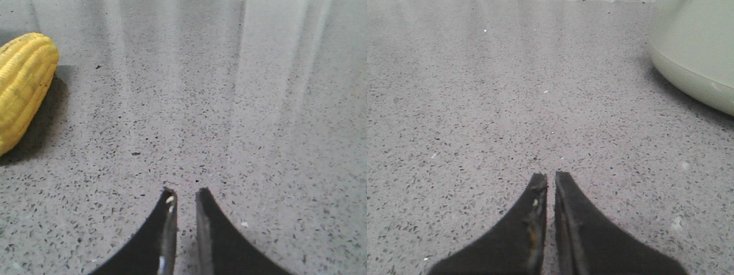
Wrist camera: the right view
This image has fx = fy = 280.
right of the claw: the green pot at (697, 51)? Yes
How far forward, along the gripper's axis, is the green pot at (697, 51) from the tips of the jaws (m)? 0.127 meters
